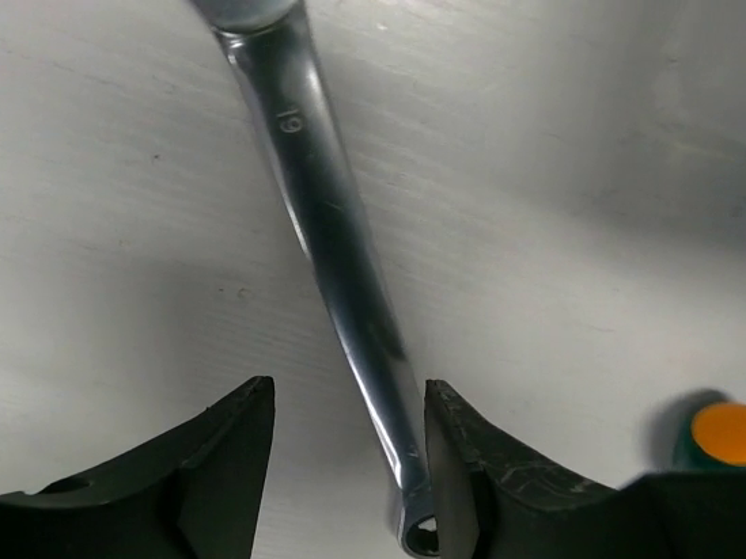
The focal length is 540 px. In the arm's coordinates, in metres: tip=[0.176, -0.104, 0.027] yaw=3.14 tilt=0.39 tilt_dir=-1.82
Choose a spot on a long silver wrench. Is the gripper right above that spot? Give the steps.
Long silver wrench: pixel (262, 34)
Going straight down, the gripper lands at: (343, 358)
Gap right in the image ≈ -0.016 m
Gap up in the image ≈ 0.087 m
Image right, in the arm's axes = (cos(yaw), sin(yaw)) = (cos(3.14), sin(3.14)) = (-1.000, 0.002)
Image up, in the arm's axes = (-sin(yaw), cos(yaw)) = (-0.002, -1.000)
Move = gap right × image right + gap up × image up = -0.016 × (-1.000, 0.002) + 0.087 × (-0.002, -1.000) = (0.016, -0.087) m
Target = tip + move = (0.176, -0.104) + (0.016, -0.087) = (0.192, -0.191) m
Length of the move = √(0.016² + (-0.087)²) = 0.088 m
Lined up (within 0.02 m)? 0.088 ≥ 0.02, so no
